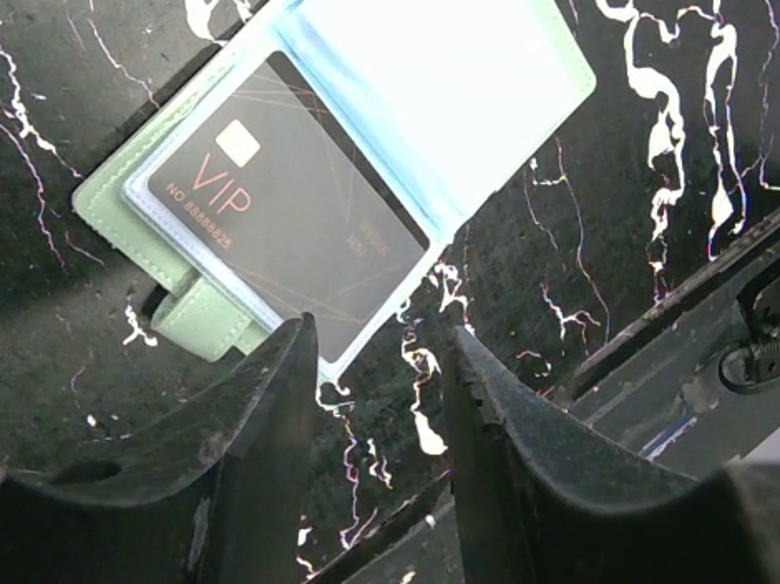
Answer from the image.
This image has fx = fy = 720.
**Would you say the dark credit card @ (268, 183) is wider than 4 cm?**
Yes

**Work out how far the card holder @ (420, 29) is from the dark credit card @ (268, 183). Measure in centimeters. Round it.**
7 cm

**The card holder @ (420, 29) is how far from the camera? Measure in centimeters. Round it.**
22 cm

